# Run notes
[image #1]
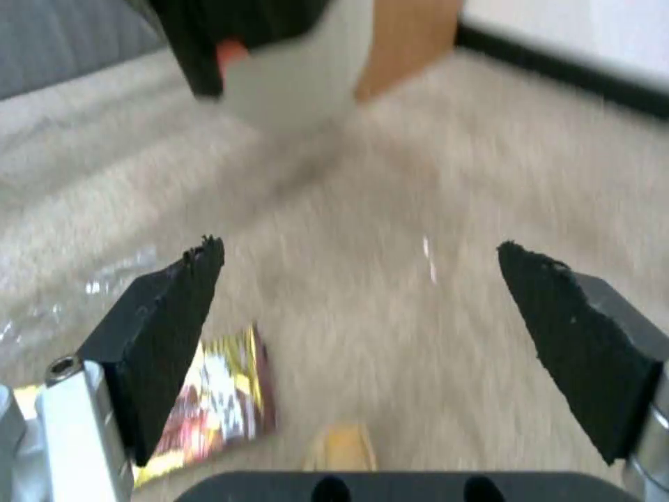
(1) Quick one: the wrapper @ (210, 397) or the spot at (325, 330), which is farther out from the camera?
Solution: The spot at (325, 330).
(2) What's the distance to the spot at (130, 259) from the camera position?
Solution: 15.5 in.
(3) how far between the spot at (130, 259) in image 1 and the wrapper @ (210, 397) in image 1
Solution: 7.6 in.
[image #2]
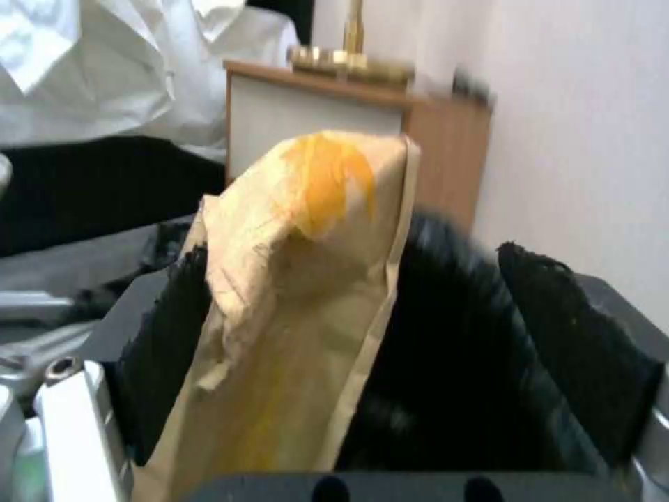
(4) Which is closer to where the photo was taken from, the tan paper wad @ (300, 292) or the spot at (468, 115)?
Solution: The tan paper wad @ (300, 292).
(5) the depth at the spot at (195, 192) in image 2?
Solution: 29.1 in.
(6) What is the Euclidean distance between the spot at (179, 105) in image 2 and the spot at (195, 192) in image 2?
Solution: 5.6 in.
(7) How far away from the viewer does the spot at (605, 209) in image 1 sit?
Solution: 17.8 in.
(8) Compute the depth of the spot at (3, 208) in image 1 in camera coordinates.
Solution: 17.4 in.
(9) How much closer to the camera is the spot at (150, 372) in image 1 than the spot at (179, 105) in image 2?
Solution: 22.6 in.
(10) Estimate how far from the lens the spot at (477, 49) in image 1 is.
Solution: 29.3 in.
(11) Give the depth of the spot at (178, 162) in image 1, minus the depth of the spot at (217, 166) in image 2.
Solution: -9.7 in.
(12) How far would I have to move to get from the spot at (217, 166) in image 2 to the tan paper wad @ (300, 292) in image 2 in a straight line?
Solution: 27.3 in.
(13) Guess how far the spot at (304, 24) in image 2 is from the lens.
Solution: 35.5 in.
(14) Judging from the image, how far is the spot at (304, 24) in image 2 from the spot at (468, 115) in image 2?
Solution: 21.2 in.
